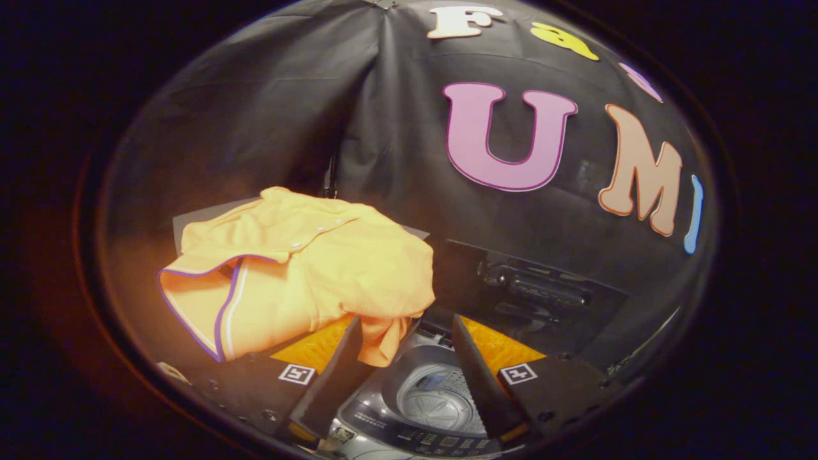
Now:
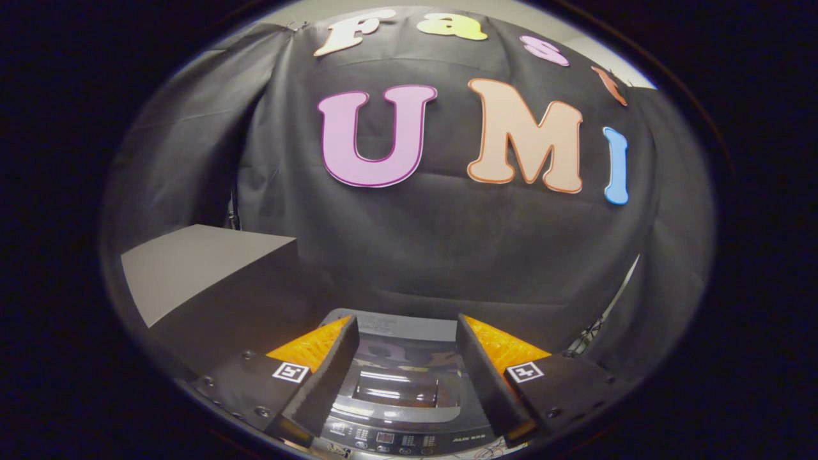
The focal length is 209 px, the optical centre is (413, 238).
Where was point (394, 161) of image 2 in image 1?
[528, 168]
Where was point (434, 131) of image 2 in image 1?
[571, 147]
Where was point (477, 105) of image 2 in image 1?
[611, 131]
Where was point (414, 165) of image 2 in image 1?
[549, 176]
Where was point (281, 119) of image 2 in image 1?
[397, 96]
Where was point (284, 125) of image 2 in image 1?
[401, 103]
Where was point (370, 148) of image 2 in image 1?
[503, 148]
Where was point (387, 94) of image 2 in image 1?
[526, 96]
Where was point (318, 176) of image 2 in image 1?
[436, 164]
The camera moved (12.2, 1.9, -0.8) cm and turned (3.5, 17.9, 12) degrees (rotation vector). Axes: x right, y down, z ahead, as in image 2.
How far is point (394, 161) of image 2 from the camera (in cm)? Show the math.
Match in image 1: (528, 168)
Lens distortion: too large to triangulate
Depth by eye ≈ 44.5 cm
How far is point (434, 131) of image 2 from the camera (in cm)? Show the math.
Match in image 1: (571, 147)
Lens distortion: too large to triangulate
Depth by eye ≈ 39.5 cm
